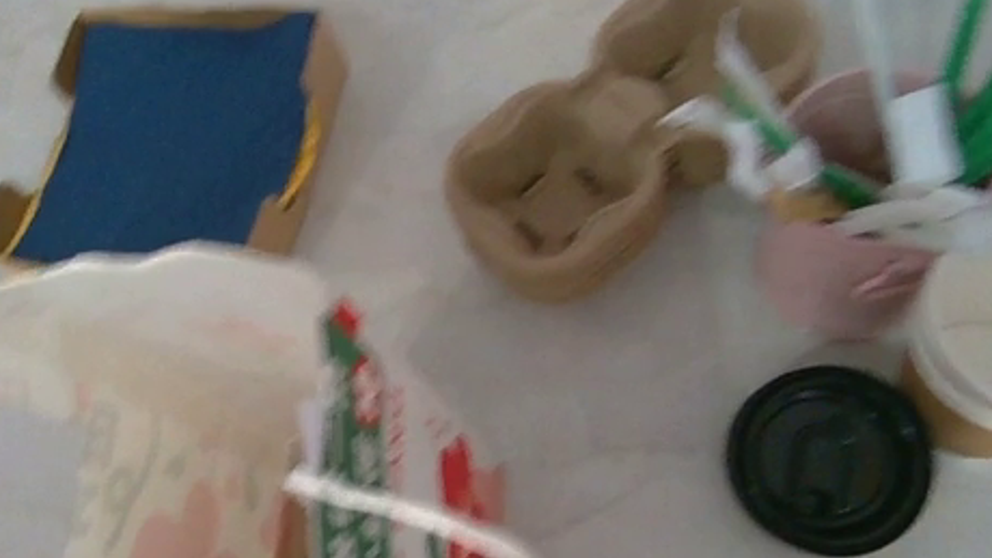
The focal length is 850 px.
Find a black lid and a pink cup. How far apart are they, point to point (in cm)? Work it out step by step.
Black lid: pixel (829, 447), depth ≈ 41.4 cm
Pink cup: pixel (844, 285), depth ≈ 40.0 cm
Offset in the image plane ≈ 7.9 cm
Depth offset = 41.4 − 40.0 = 1.4 cm
Distance = √(offset in the image plane² + depth offset²) = √(7.9² + 1.4²) = 8.0 cm
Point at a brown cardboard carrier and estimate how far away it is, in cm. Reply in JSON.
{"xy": [559, 177], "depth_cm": 49.4}
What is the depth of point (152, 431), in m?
0.343
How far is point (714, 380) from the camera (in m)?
0.471
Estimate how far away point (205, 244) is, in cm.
54.7
